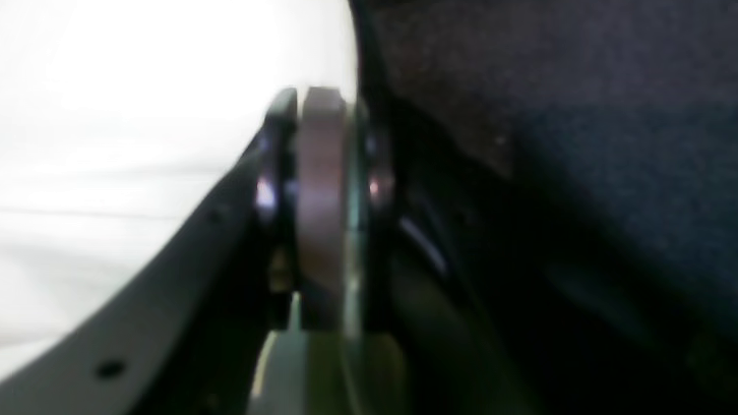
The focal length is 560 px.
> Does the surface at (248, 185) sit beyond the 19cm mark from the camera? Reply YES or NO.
NO
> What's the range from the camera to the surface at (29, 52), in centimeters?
Around 13cm.
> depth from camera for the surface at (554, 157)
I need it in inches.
It's 4in away.
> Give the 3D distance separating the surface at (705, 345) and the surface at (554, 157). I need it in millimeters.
Close to 45mm.
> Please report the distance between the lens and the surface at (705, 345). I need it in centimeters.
Estimated at 11cm.
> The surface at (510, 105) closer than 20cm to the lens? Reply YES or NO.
YES
